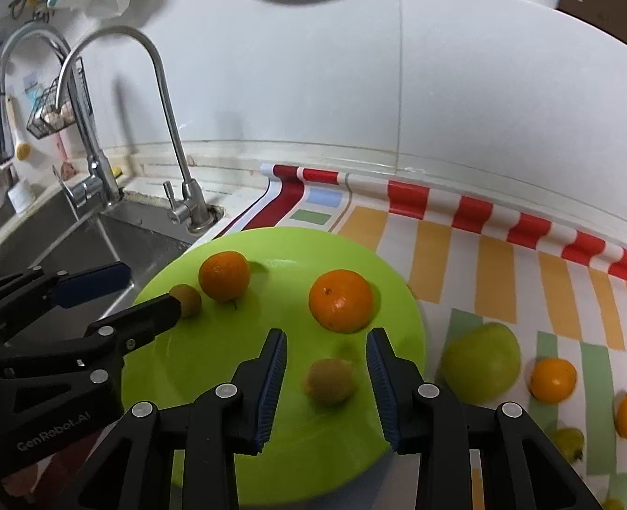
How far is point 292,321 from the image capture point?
20.1 cm

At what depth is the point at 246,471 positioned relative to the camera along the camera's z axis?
116 mm

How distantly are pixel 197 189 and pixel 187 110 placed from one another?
150 millimetres

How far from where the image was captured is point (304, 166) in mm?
317

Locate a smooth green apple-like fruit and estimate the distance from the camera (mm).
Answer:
(481, 365), 124 mm

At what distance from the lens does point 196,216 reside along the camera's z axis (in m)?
0.331

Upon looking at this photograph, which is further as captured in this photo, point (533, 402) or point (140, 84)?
point (140, 84)

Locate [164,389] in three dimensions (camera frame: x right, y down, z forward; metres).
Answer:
(-0.100, 0.088, 0.158)

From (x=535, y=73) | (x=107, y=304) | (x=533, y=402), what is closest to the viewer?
(x=533, y=402)

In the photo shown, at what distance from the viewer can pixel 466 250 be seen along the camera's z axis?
248 mm

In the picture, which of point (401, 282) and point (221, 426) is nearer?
point (221, 426)

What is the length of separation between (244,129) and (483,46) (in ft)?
0.966

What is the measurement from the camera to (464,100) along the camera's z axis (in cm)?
21.2

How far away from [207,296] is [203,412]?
16.8 cm

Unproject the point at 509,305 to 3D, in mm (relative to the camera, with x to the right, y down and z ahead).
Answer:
(160, 41, 194)

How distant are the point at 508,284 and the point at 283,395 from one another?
0.204 meters

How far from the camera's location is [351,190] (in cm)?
30.8

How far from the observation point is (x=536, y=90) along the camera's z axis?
6.58 inches
